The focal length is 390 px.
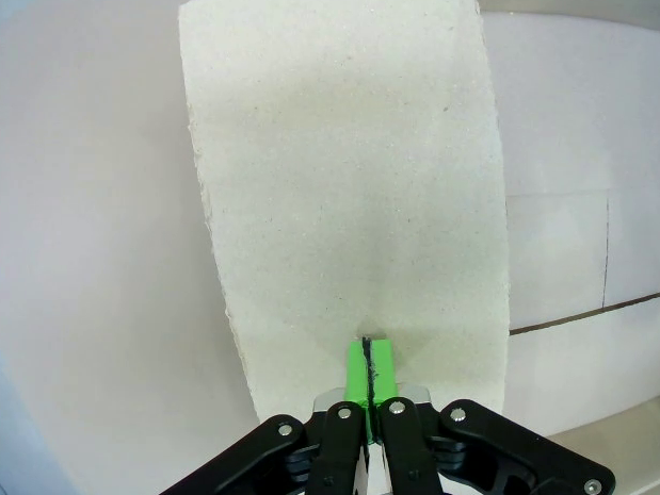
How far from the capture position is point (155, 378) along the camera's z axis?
290mm

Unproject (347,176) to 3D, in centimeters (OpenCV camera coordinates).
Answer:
(0.6, -2.4, 12.9)

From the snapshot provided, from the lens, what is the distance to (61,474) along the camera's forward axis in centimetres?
35.4

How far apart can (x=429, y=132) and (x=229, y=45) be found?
2.95 inches

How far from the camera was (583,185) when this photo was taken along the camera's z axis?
0.744ft

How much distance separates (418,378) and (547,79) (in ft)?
0.68

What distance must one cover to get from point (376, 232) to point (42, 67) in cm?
30.8

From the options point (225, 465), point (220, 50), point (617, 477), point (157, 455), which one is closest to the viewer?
point (225, 465)

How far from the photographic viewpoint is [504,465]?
8.0 centimetres

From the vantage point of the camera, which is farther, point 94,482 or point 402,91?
point 94,482

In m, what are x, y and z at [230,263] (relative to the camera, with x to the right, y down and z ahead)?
(-0.037, 0.006, 0.140)

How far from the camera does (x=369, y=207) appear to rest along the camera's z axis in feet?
0.43

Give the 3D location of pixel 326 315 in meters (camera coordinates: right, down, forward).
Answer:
(-0.001, 0.026, 0.143)

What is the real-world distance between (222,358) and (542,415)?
10.66 inches

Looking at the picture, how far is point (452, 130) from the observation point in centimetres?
12.2

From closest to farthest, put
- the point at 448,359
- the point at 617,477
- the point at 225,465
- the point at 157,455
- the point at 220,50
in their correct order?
the point at 225,465 < the point at 220,50 < the point at 448,359 < the point at 617,477 < the point at 157,455

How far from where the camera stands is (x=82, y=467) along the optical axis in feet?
1.12

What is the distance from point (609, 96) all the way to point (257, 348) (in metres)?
0.28

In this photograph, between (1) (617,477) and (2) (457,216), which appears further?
(1) (617,477)

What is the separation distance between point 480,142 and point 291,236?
0.244 feet

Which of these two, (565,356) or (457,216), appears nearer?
(457,216)

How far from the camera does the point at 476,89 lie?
4.64 inches

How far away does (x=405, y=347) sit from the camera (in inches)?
5.68
